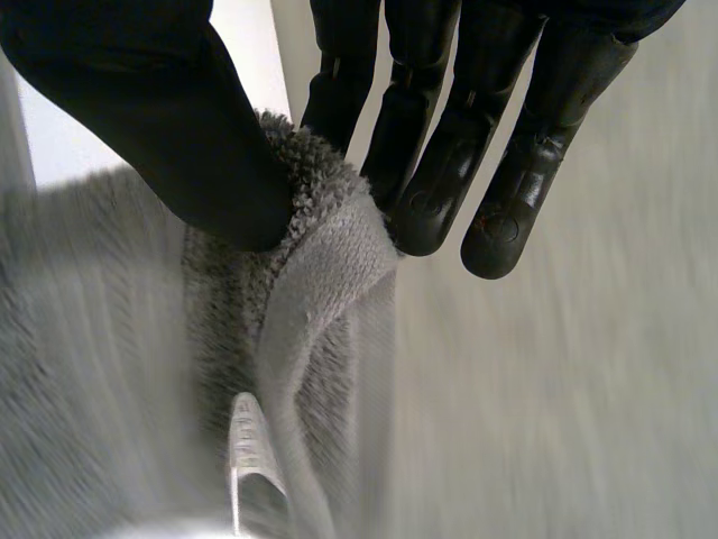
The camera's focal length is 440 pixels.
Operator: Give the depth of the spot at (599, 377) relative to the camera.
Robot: 527 millimetres.
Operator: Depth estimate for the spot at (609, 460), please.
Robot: 529 millimetres.
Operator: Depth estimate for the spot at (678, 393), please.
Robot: 504 millimetres.
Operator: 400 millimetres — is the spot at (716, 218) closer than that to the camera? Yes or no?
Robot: No.
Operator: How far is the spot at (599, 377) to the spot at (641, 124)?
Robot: 299 millimetres.
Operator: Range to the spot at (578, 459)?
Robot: 540 millimetres.
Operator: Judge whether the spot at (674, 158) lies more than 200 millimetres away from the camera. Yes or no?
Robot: Yes.
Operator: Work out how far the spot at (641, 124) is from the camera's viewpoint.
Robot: 498 millimetres.
